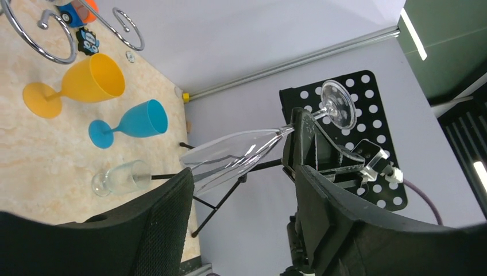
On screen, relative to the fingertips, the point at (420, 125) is higher.
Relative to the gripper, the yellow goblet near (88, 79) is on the left.
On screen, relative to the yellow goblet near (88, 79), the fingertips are lower.
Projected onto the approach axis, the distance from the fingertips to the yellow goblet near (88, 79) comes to 27.0 cm.
